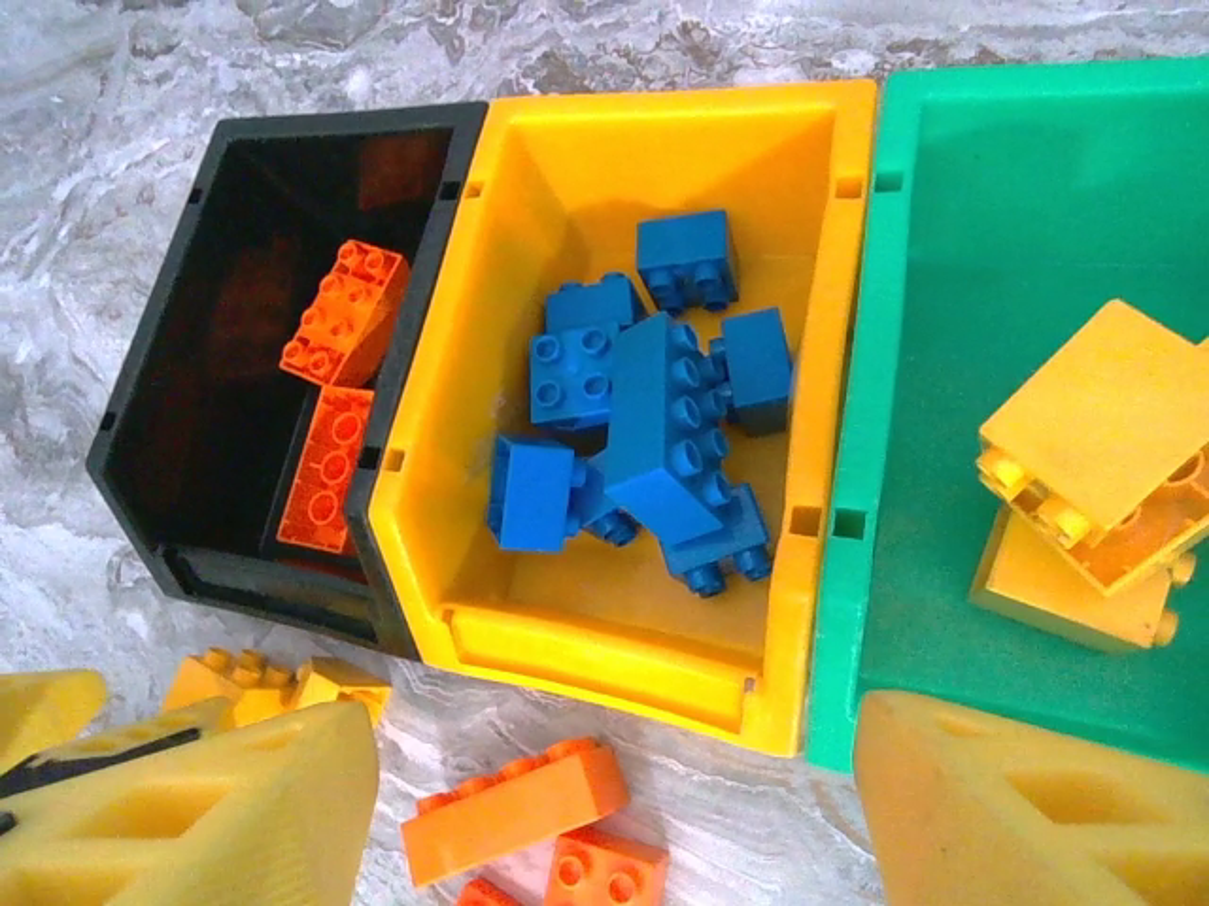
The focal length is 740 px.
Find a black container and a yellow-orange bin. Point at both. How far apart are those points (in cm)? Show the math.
Black container: at (195, 452), depth ≈ 28.0 cm
Yellow-orange bin: at (501, 618), depth ≈ 22.0 cm
Difference in the image plane ≈ 13.5 cm
Depth difference = 28.0 - 22.0 = 6.0 cm
Distance = √(difference in the image plane² + depth difference²) = √(13.5² + 6.0²) = 14.8 cm
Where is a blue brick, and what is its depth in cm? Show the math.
Position in the image: (686, 253)
Edge pixels: (639, 271), (733, 258)
Apparent size = √((733 - 639)² + (271 - 258)²) = 95 px
Physical size ≈ 3.2 cm
Distance = focal length × physical size / apparent size = 740 × 3.2 / 95 = 24.9 cm
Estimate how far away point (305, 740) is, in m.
0.08
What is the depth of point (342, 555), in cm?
27.4
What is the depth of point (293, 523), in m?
0.28
